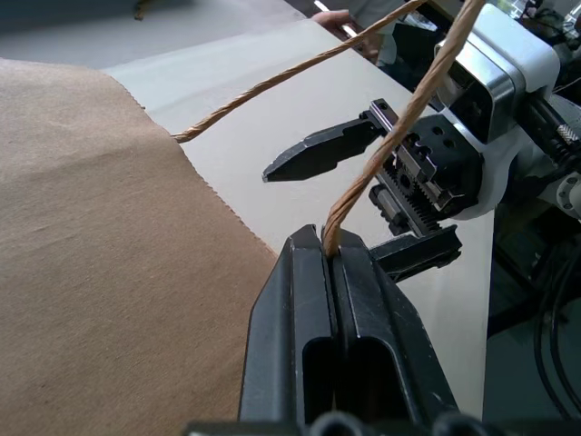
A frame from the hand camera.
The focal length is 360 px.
The range from the camera to point (298,31) is 61.0cm.
Of the two, point (425,242) and point (438,59), the farther is point (425,242).
Of point (463,108) and point (384,345), the lower depth value goes to point (384,345).
The picture puts point (298,242) at a depth of 8.1cm.
The distance from the camera to point (378,165) comes out to 7.9cm.
